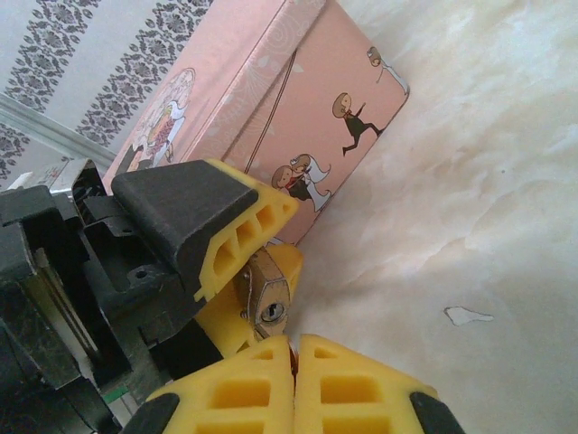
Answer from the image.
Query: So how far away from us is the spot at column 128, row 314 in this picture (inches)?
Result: Somewhere near 3.7 inches.
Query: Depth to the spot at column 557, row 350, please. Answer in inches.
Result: About 4.1 inches.
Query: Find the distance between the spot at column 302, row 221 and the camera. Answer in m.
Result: Roughly 0.209 meters.
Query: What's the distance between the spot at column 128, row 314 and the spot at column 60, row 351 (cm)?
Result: About 1.7 centimeters.
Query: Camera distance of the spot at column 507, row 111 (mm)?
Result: 149 millimeters or so.
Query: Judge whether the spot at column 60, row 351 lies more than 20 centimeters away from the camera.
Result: no
